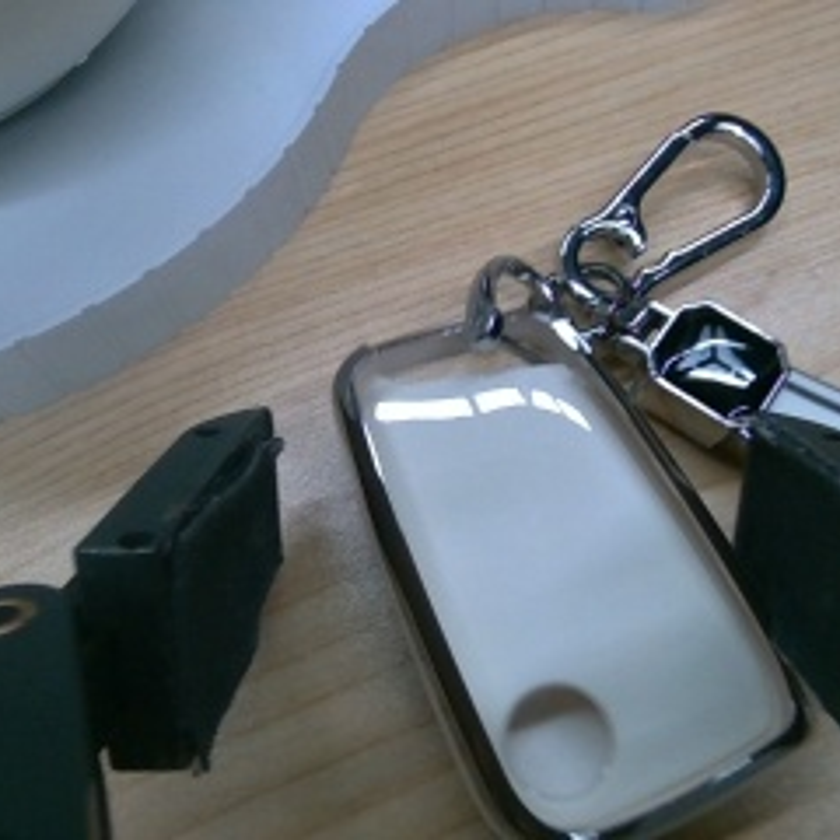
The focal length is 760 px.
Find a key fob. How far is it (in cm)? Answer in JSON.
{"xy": [561, 579], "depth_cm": 9.2}
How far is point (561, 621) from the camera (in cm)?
9.0
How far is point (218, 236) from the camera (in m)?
0.118
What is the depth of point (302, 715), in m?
0.099
